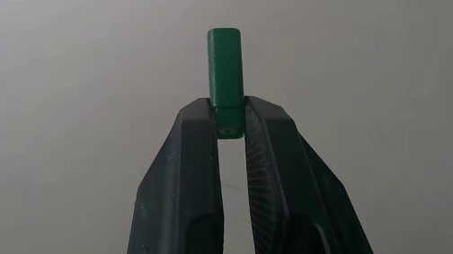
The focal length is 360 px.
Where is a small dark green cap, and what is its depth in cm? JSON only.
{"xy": [225, 48], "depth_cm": 10.3}
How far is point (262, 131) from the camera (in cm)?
7.7
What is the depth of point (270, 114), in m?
0.083
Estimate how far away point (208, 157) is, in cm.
6.9
